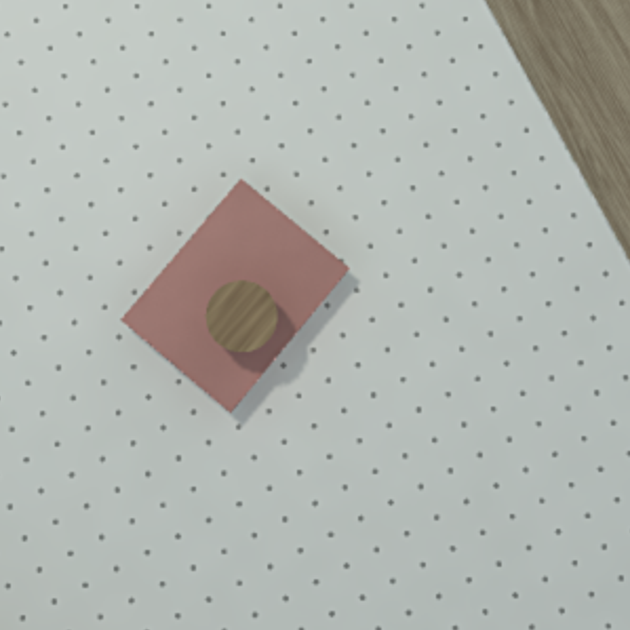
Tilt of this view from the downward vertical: 4°
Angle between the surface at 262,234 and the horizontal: 0°
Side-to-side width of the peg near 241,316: 0.032 m
